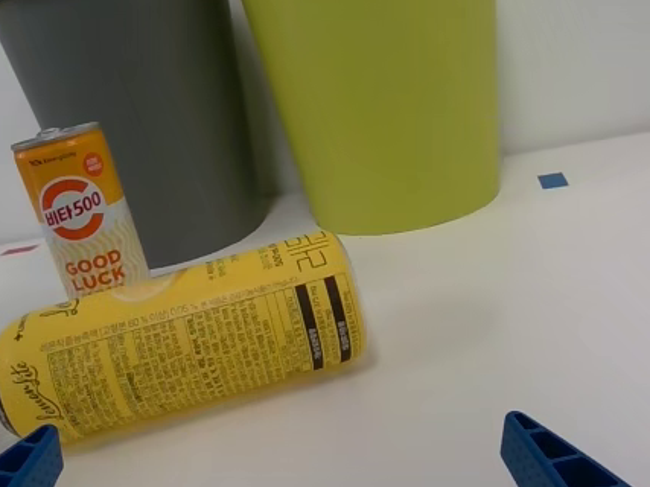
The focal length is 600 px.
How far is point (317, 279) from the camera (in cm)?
26.2
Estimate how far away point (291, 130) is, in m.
0.464
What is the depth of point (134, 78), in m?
0.441
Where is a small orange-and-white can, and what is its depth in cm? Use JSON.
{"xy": [78, 216], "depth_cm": 33.6}
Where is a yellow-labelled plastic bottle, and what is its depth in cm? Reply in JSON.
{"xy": [171, 341], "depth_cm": 25.6}
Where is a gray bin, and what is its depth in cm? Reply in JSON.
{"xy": [149, 87], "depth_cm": 44.7}
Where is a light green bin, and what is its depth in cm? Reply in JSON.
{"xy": [384, 41], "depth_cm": 38.9}
